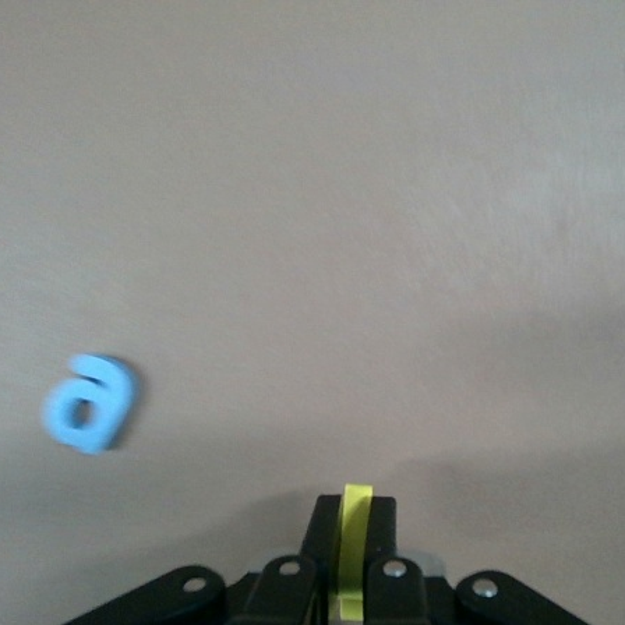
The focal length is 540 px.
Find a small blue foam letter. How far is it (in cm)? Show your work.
Pixel: (103, 384)
Opposite edges: (68, 444), (110, 359)
Span in pixels = √((110 - 68)² + (444 - 359)²) = 95 px
Real span ≈ 3.4 cm
Distance from the camera = focal length × real span / span in pixels = 540 × 3.4 / 95 = 19.3 cm
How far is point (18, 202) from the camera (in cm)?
19.5
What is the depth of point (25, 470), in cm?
19.6
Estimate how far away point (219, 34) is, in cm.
20.0
